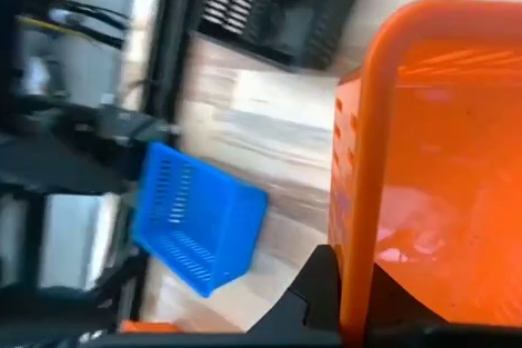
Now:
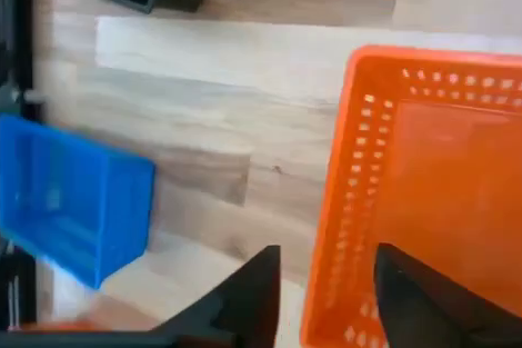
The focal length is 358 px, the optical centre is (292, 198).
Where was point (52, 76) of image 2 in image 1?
[191, 114]
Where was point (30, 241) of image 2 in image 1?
[155, 248]
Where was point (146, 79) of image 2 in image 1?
[270, 122]
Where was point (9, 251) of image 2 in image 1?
[133, 256]
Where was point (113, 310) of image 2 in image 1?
[208, 321]
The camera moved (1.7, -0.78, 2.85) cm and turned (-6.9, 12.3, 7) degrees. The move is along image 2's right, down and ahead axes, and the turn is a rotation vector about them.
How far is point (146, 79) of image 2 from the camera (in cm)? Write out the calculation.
Same point in image 1: (270, 122)
Lens distortion: small
Corrected for the turn = (270, 122) rotated by (6.9, -12.3, -7) degrees = (176, 80)
Parallax in x = 176 - 146 = 30 px
Pixels from centre = 176 - 292 = -116 px
Depth = (focal length × move right - pixels from centre × move ahead) / parallax = (358 × 1.7 - (-116) × 2.85) / 30 = (608.6 - (-330.6)) / 30 = 939.2 / 30 = 31.3 cm
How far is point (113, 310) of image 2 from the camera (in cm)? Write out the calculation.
Same point in image 1: (208, 321)
Lens distortion: small
Corrected for the turn = (208, 321) rotated by (6.9, -12.3, -7) degrees = (140, 296)
Parallax in x = 140 - 113 = 27 px
Pixels from centre = 140 - 292 = -152 px
Depth = (focal length × move right - pixels from centre × move ahead) / parallax = (358 × 1.7 - (-152) × 2.85) / 27 = (608.6 - (-433.2)) / 27 = 1041.8 / 27 = 38.6 cm
